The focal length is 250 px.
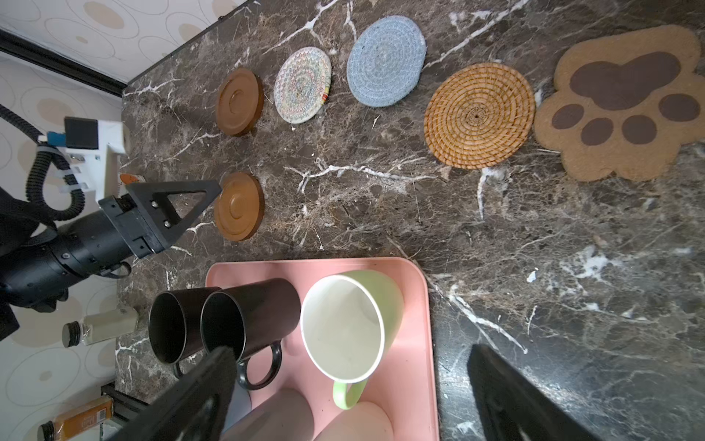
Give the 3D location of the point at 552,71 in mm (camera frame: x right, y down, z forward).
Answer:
(195, -135, 241)

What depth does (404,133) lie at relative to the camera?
0.994 feet

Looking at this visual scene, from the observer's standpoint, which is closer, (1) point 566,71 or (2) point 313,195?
(1) point 566,71

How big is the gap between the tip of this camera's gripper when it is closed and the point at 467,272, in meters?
0.21

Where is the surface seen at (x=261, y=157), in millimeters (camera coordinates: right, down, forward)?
(-151, -96, 409)

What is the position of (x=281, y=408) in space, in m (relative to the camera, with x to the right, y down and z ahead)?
(-0.092, 0.228, 0.316)

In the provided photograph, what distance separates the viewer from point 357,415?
267mm

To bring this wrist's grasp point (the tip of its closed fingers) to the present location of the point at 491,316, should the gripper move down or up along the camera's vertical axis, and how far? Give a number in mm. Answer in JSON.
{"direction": "down", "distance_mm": 43}

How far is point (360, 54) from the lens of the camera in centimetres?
32.9

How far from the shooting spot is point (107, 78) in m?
0.65

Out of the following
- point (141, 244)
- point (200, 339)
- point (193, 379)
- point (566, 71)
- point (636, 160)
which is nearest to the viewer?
point (193, 379)

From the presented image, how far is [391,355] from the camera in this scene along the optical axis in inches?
11.51

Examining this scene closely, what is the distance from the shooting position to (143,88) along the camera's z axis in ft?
1.97

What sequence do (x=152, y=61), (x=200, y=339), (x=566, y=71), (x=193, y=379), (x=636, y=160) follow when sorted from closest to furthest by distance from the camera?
(x=193, y=379), (x=636, y=160), (x=566, y=71), (x=200, y=339), (x=152, y=61)

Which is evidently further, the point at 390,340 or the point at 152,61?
the point at 152,61

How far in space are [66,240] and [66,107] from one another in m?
0.62

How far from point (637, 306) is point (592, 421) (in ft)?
0.33

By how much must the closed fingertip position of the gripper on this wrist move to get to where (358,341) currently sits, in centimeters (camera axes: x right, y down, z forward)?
(0.7, 6.5, 15.4)

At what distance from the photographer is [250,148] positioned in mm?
423

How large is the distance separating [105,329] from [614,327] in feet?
2.60

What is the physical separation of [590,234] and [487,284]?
96 millimetres

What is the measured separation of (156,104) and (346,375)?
68.6 cm

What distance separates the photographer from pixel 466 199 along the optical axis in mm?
269

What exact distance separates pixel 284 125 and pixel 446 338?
35.5 cm

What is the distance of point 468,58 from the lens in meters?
0.28

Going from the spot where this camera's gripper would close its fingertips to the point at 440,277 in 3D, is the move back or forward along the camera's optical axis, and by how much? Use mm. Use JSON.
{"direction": "forward", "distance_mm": 182}

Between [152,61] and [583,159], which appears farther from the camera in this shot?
[152,61]
